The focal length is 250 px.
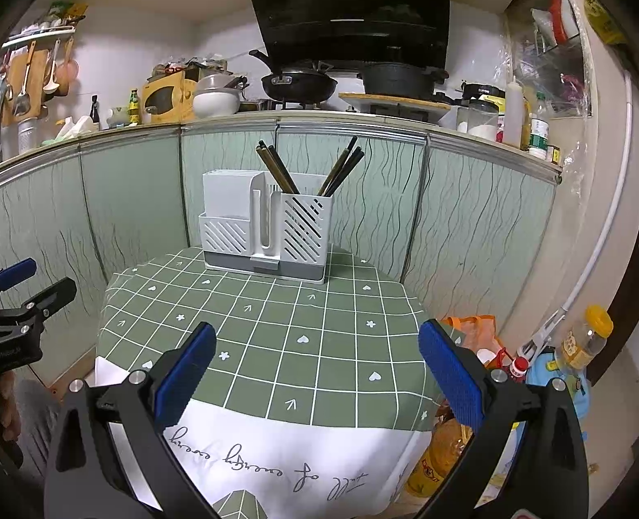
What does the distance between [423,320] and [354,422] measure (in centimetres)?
20.2

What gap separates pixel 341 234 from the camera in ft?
2.562

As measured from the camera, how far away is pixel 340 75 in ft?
3.360

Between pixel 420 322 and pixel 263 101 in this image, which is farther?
pixel 263 101

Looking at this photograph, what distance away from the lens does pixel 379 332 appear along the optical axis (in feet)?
1.178

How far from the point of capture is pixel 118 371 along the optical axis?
226 mm

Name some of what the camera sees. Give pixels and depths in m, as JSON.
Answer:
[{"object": "green checked cloth", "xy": [277, 322], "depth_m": 0.360}, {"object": "white slotted utensil holder", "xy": [267, 232], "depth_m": 0.428}]

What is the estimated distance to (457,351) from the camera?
0.271 feet

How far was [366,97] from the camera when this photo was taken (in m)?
0.722

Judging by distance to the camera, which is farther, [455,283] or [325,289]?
[455,283]

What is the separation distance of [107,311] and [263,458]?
0.350 meters

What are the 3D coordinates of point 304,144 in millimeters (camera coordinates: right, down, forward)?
(-45, -341, 694)

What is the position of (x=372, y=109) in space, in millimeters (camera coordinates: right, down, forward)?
(210, -591, 853)

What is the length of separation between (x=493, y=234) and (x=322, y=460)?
0.701 metres

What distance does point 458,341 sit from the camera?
15.31 inches

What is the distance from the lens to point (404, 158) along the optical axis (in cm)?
61.9

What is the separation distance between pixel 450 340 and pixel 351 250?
708mm

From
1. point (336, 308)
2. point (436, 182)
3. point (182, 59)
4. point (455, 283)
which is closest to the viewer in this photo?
point (336, 308)
